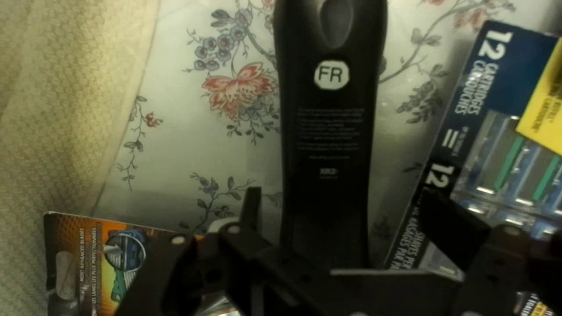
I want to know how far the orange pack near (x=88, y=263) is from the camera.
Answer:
~7.1 inches
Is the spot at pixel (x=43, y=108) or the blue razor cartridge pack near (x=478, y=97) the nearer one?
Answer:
the blue razor cartridge pack near (x=478, y=97)
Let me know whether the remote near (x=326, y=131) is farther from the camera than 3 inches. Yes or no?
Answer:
yes
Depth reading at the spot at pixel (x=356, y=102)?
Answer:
~5.6 inches
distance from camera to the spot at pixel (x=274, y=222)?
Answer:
~7.7 inches
